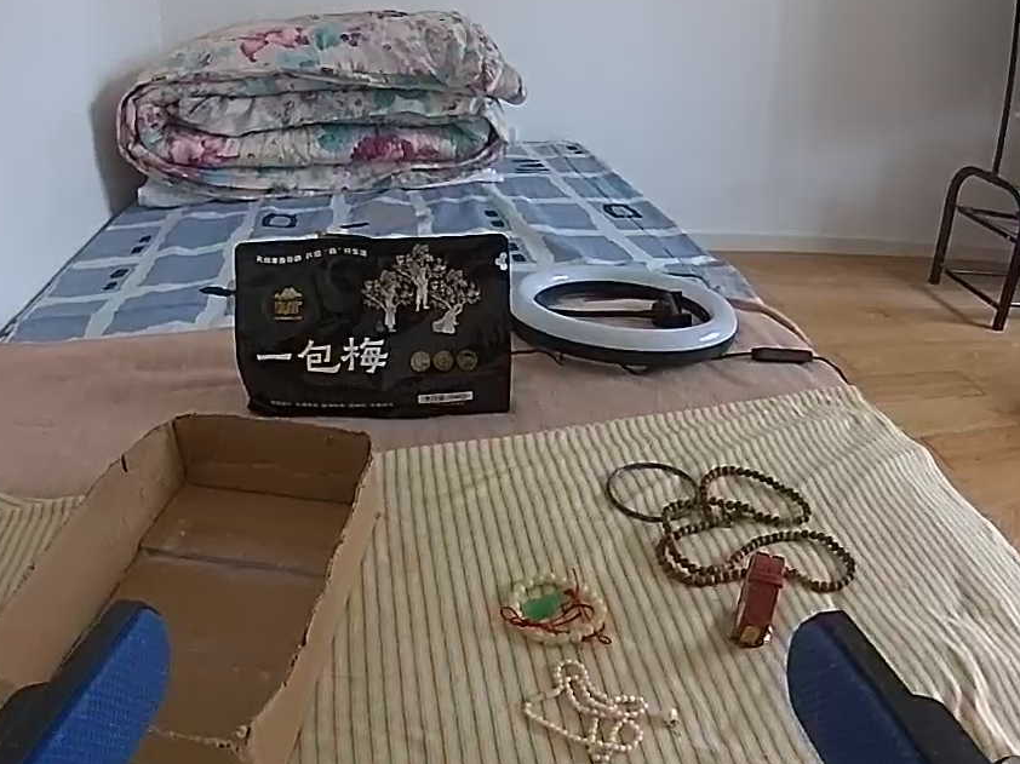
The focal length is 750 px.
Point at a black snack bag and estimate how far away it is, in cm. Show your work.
Pixel: (364, 327)
Endpoints: (236, 327), (509, 323)
Apparent size = sqrt((509 - 236)^2 + (327 - 323)^2) = 273 px
Physical size ≈ 23.4 cm
Depth = focal length * physical size / apparent size = 750 * 23.4 / 273 = 64.3 cm
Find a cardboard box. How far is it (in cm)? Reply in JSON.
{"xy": [236, 529], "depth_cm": 49.8}
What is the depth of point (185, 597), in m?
0.440
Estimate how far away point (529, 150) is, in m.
1.698
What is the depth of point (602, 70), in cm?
174.4
